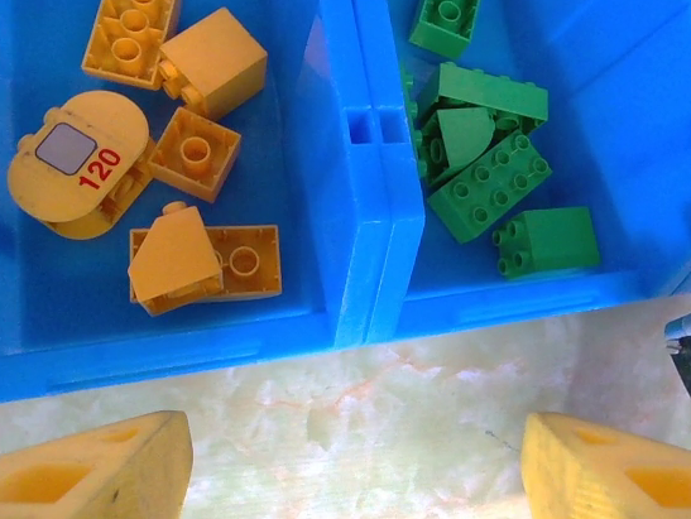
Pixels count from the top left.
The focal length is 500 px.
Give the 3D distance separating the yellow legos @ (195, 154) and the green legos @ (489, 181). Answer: ~5.9 inches
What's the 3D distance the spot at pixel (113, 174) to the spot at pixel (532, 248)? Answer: ~7.7 inches
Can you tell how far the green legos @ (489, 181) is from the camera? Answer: ~10.3 inches
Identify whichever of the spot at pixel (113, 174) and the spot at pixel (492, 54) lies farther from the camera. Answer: The spot at pixel (492, 54)
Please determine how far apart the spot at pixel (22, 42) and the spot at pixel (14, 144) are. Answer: ~2.1 inches
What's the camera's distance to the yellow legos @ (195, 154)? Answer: ~9.3 inches
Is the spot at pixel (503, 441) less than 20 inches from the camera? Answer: Yep
